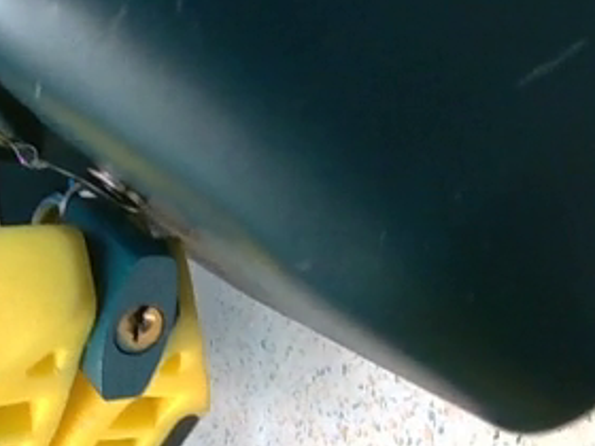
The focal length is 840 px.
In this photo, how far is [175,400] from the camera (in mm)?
147

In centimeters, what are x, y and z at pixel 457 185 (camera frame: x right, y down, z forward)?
(1.0, -0.2, 5.5)

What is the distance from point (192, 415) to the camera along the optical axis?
152 mm

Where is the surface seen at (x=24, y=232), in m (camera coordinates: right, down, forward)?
(-0.041, 0.001, 0.124)

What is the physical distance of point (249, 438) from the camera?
0.397 m

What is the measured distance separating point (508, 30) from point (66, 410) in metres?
0.106

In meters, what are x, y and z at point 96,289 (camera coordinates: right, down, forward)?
(-0.030, 0.010, 0.123)

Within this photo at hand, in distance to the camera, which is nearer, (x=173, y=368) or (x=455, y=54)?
(x=455, y=54)

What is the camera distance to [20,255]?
0.123 m

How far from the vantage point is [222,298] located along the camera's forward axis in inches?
16.69

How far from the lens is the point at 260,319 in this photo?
0.381 m

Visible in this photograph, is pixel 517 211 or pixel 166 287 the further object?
pixel 166 287

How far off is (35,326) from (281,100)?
79mm

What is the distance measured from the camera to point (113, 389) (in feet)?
0.430

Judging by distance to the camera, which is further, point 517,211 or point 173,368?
point 173,368

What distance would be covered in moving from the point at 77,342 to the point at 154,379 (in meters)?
0.021

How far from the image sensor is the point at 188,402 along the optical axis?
0.484ft

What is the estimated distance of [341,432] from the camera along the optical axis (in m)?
0.317

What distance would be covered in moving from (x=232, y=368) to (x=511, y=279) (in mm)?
368
